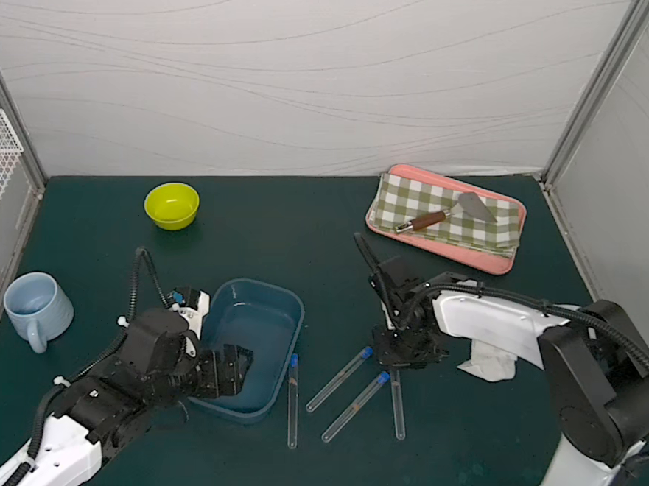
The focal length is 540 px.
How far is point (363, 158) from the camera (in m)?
1.237
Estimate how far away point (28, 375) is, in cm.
91.9
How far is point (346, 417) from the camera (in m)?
0.876
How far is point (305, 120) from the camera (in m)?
1.174
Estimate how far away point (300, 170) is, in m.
1.217
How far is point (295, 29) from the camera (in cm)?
99.1
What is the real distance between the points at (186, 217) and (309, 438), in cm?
48.8
